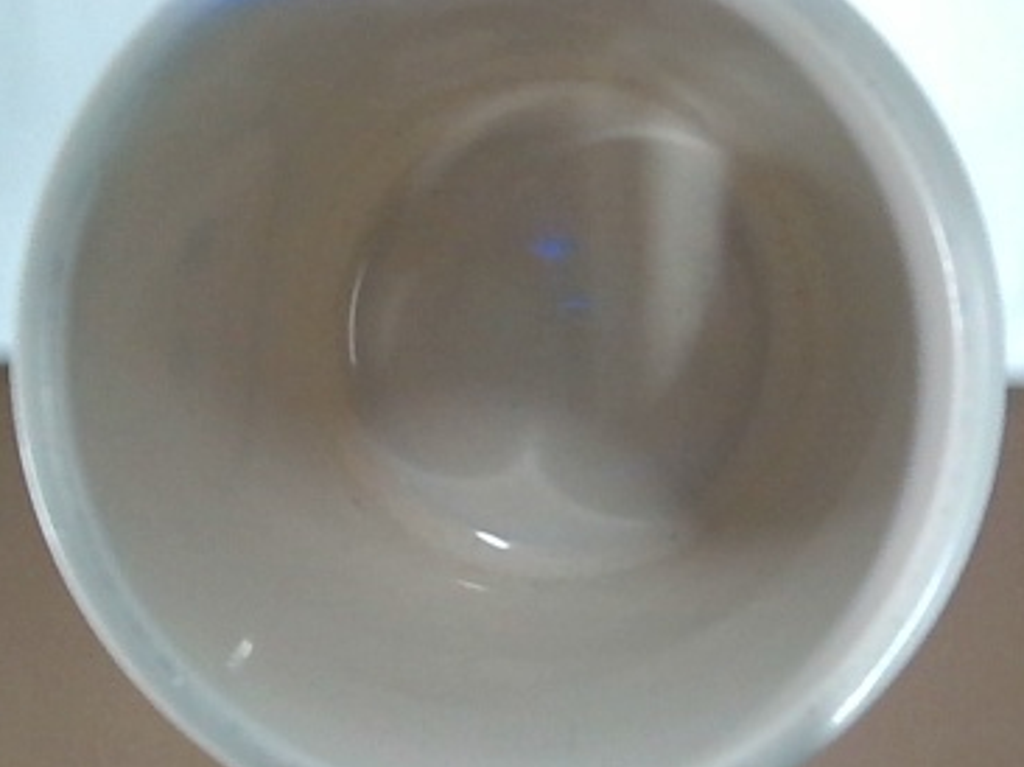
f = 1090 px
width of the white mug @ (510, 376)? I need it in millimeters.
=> ~97 millimeters
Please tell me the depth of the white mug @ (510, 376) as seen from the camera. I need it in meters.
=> ~0.187 meters
